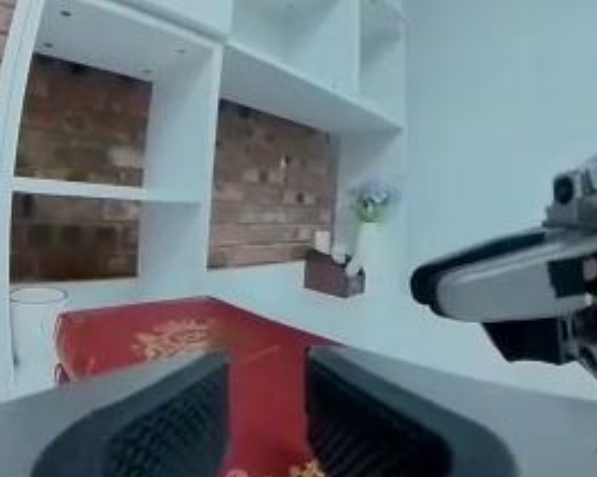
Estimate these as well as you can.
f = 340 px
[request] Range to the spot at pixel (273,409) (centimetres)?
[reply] 17.9 cm
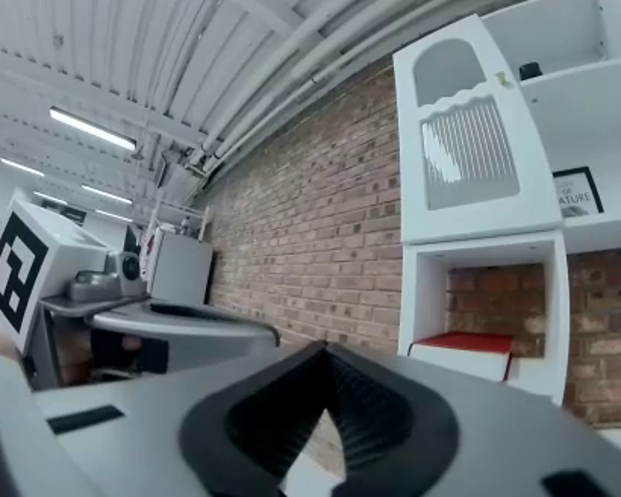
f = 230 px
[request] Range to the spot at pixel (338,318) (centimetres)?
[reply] 94.3 cm
